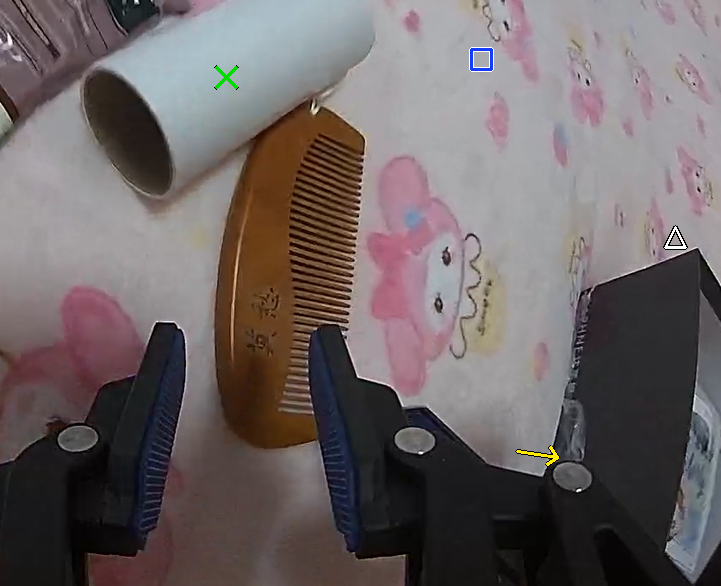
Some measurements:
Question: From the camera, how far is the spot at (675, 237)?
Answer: approximately 52.3 centimeters

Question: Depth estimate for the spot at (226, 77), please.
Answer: approximately 12.7 centimeters

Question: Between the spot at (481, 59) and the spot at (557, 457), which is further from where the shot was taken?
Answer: the spot at (557, 457)

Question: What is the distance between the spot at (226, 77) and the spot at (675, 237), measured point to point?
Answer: approximately 56.1 centimeters

